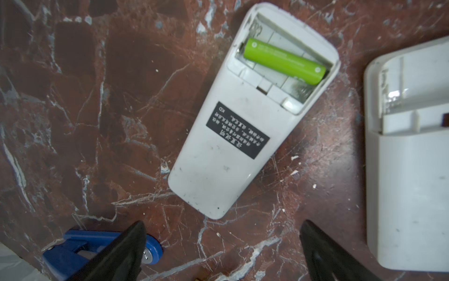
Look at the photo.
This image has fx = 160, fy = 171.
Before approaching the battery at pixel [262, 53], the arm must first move 2.3 cm right and 8.9 cm up.
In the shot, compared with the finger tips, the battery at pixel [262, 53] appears higher.
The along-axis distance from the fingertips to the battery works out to 3.5 cm.
